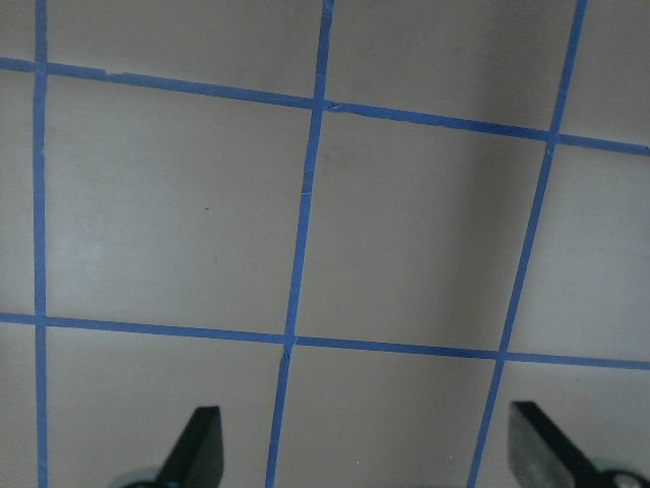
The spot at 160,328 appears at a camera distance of 47.9 centimeters.
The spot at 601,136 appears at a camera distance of 47.7 centimeters.
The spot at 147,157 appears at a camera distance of 43.9 centimeters.
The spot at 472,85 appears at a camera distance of 45.3 centimeters.
